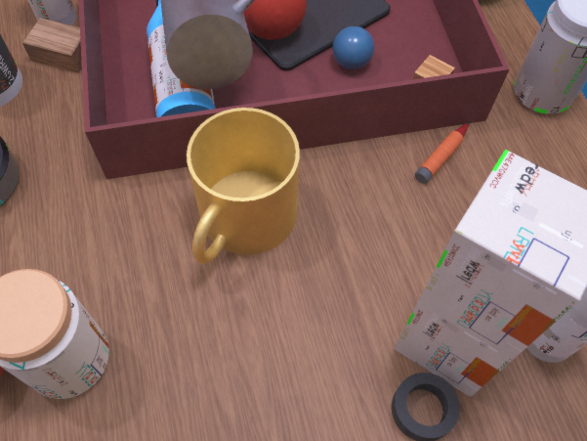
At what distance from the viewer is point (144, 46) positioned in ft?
2.23

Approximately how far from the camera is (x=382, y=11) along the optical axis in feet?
2.29

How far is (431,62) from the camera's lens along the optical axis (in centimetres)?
63.5

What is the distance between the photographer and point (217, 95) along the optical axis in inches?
25.51

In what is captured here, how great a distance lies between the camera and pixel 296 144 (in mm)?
508

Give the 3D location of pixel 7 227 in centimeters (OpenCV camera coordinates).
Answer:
(-26.4, 0.6, 57.5)

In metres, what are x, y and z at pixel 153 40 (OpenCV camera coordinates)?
(-0.138, -0.177, 0.619)

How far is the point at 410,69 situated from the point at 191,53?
250 millimetres

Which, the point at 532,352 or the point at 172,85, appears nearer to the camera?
the point at 532,352

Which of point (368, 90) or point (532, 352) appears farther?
point (368, 90)

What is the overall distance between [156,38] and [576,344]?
0.46 m

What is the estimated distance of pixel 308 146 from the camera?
0.62 meters

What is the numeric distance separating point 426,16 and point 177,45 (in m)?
0.32

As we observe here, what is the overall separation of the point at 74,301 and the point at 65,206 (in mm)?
171

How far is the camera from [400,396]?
488mm

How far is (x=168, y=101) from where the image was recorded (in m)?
0.58
